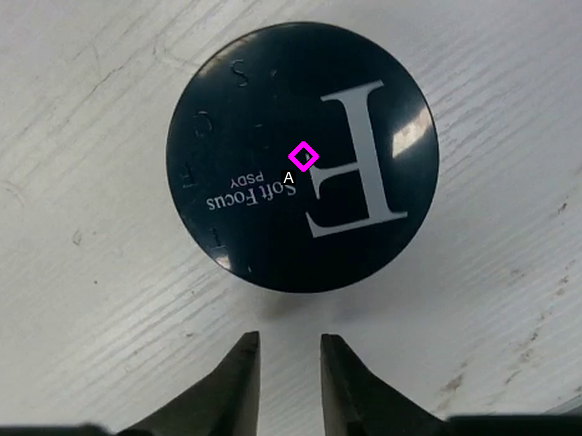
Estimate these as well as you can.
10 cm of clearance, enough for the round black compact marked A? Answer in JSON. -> {"result": true}
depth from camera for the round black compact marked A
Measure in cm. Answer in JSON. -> {"result_cm": 11.5}
